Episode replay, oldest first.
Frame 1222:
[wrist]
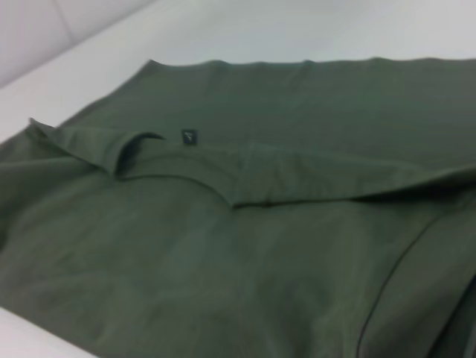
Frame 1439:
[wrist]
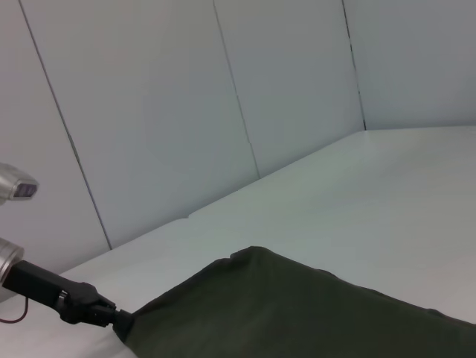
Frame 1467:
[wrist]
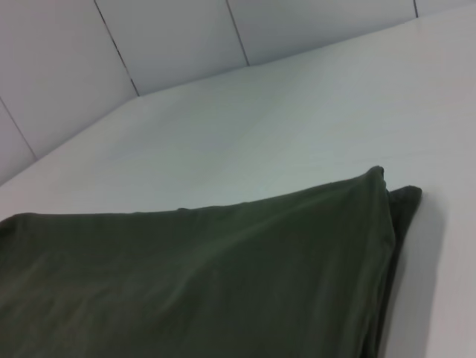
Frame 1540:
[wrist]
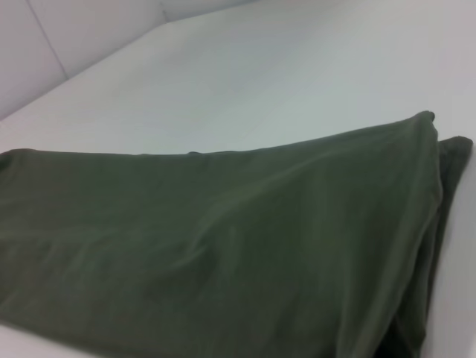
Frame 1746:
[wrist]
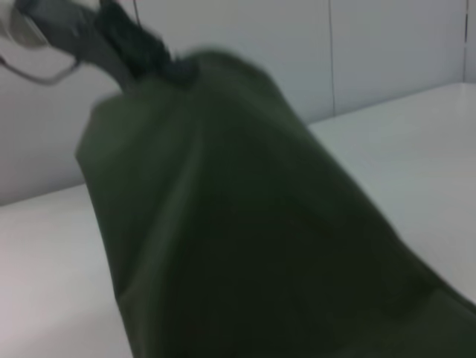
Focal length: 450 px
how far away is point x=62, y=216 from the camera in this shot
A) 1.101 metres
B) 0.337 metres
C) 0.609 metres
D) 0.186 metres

C

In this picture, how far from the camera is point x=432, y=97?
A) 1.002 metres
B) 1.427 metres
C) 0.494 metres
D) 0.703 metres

A

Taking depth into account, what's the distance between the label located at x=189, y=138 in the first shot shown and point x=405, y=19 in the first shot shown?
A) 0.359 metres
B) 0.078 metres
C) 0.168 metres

A

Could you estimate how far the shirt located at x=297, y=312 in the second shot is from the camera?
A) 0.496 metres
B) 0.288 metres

A

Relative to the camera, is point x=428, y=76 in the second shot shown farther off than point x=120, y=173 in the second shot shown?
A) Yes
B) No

A

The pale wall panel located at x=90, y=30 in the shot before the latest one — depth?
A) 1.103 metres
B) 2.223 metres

A

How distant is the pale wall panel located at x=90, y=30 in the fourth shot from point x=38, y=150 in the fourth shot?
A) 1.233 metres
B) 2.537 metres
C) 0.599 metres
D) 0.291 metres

C

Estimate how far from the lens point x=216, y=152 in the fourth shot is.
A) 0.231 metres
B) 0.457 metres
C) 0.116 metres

B

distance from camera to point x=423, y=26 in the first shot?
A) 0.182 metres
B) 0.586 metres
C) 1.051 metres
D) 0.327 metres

B

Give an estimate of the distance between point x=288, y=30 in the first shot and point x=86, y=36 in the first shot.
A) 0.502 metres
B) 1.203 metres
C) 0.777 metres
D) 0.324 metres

A

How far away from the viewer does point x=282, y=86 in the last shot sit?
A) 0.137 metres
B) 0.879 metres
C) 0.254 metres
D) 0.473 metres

B

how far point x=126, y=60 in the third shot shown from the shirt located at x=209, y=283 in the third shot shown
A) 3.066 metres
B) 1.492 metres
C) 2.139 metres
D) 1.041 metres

D

